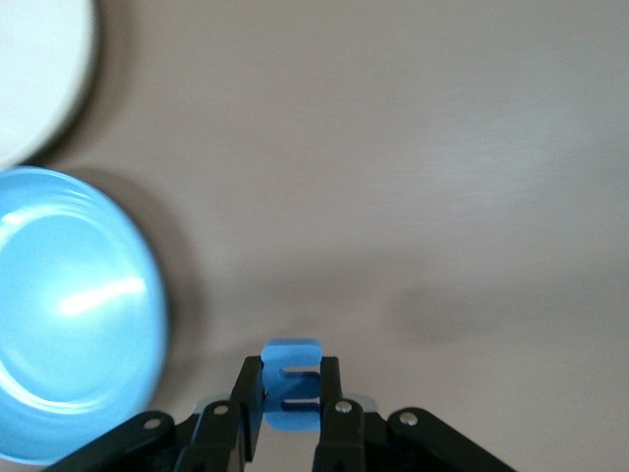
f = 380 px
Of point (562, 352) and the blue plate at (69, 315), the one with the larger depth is the blue plate at (69, 315).
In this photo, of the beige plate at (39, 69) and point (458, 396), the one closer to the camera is point (458, 396).
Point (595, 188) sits 21 centimetres from the camera.
